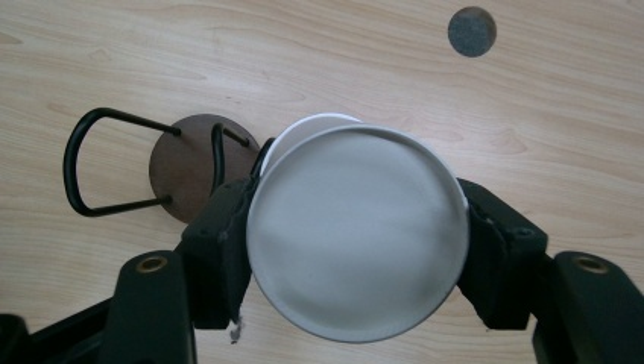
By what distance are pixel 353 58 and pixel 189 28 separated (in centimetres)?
16.1

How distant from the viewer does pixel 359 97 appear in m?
0.325

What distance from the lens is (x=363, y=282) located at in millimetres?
81

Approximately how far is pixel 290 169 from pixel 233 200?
17mm

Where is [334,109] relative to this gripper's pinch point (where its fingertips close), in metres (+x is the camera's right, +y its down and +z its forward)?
(0.005, -0.077, 0.213)

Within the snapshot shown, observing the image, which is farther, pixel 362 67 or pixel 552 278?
pixel 362 67

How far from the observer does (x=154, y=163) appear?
0.310m

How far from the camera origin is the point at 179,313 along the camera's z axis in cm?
5.3

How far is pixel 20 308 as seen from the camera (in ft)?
1.063

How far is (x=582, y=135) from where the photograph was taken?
0.334 meters

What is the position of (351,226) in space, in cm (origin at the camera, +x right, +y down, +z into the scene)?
(0.7, 1.1, 8.0)

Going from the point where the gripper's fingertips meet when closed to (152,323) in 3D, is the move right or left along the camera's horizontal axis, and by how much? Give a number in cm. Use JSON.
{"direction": "left", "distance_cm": 3.5}

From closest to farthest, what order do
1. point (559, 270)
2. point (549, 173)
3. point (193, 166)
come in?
point (559, 270) < point (193, 166) < point (549, 173)

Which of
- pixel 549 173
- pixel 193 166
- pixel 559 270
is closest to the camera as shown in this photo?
pixel 559 270

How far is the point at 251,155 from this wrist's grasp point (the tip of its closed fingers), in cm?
21.6

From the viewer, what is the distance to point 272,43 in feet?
1.049

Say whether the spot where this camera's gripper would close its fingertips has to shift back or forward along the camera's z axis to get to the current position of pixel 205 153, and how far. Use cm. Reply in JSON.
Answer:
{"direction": "forward", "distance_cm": 19.8}

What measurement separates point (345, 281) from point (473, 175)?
0.293m

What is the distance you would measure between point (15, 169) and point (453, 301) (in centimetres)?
45.3

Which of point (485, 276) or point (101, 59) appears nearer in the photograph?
point (485, 276)

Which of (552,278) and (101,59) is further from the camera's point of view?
(101,59)

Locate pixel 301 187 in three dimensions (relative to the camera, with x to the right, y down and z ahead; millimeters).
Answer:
(-5, 1, 80)

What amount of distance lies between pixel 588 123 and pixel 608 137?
0.025 meters

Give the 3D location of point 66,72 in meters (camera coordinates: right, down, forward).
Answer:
(-0.245, -0.106, 0.315)

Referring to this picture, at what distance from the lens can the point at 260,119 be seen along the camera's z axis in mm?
323

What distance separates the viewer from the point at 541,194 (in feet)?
1.101

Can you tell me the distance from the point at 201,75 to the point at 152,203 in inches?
5.17
